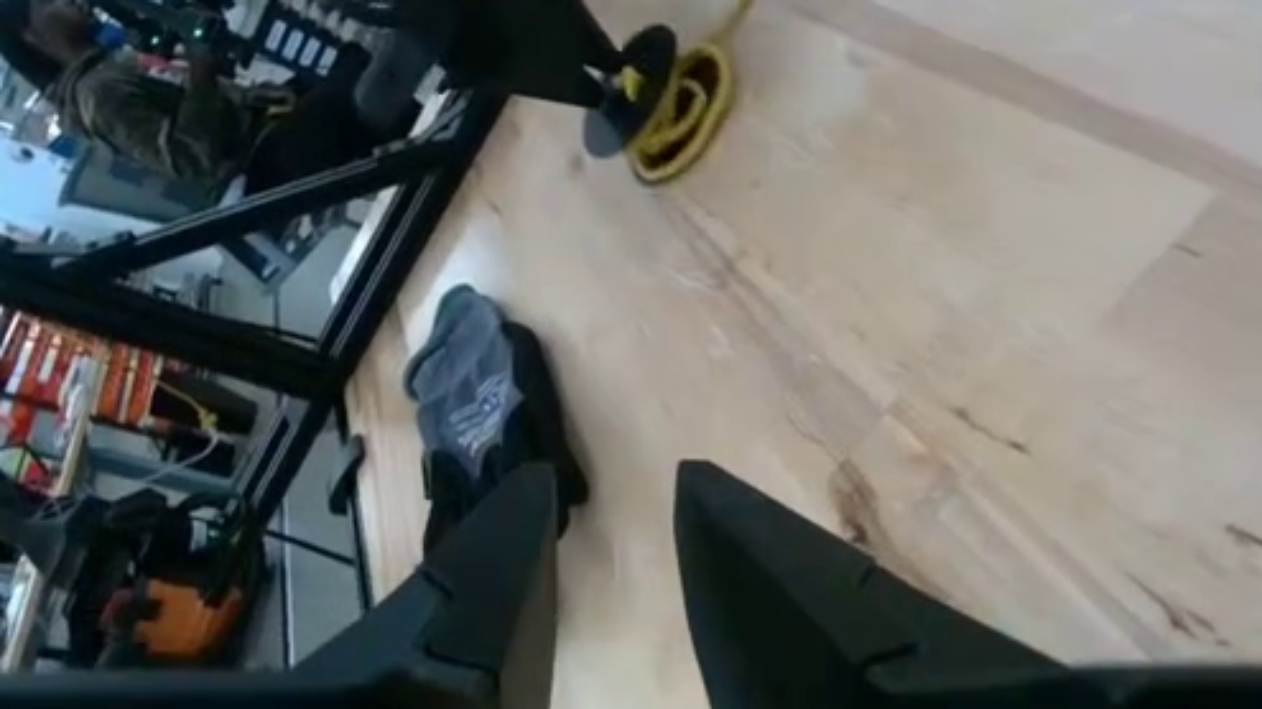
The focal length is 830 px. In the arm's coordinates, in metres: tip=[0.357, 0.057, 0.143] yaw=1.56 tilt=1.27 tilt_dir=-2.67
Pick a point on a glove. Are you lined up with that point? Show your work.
Glove: at (478, 394)
Spot straight below the gripper: (1163, 685)
Gap right in the picture ≈ -0.248 m
Gap up in the picture ≈ 0.207 m
Picture right, in the arm's axes = (cos(yaw), sin(yaw)) = (cos(1.56), sin(1.56)) = (0.011, 1.000)
Picture up, in the arm's axes = (-sin(yaw), cos(yaw)) = (-1.000, 0.011)
Move = gap right * picture right + gap up * picture up = -0.248 * (0.011, 1.000) + 0.207 * (-1.000, 0.011) = (-0.210, -0.246) m
New position = tip + move = (0.357, 0.057) + (-0.210, -0.246) = (0.147, -0.189) m
Distance to move = sqrt((-0.210)^2 + (-0.246)^2) = 0.323 m
Lined up (within 0.02 m)? 0.323 >= 0.02, so no
